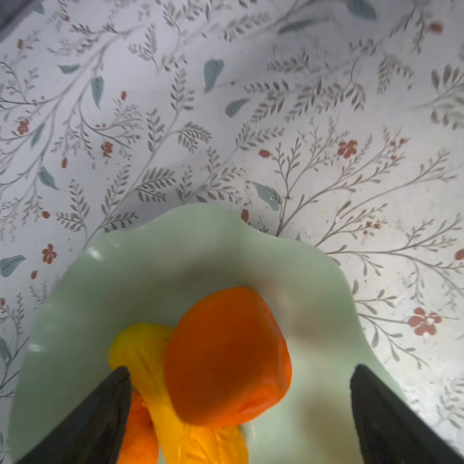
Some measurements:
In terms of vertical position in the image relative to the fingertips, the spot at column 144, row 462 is further down.
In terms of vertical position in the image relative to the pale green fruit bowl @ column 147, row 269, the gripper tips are further down.
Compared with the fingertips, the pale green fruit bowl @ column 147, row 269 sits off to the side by 6.1 centimeters left.
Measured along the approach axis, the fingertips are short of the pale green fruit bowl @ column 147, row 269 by 8.7 centimeters.
